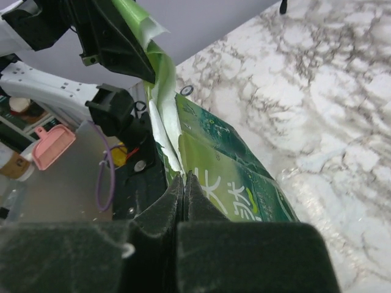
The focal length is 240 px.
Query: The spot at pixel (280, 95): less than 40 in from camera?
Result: yes
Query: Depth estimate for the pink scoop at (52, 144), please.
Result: The pink scoop at (52, 144) sits about 30.3 in away.
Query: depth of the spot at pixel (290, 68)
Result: About 19.1 in from the camera.
